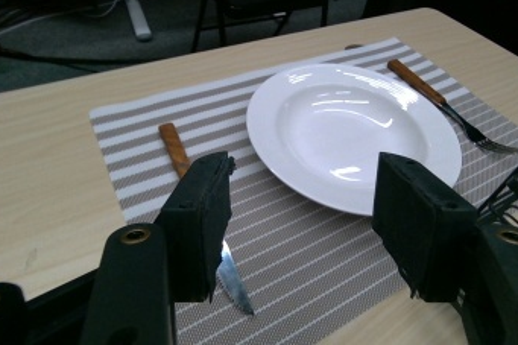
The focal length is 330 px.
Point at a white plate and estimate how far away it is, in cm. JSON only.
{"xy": [333, 113], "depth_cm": 37.4}
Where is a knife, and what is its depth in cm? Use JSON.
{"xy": [228, 275], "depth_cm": 24.8}
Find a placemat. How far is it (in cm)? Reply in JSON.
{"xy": [318, 268], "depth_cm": 26.2}
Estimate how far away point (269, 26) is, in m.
1.72
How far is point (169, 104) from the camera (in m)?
0.37
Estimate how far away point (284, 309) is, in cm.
24.0
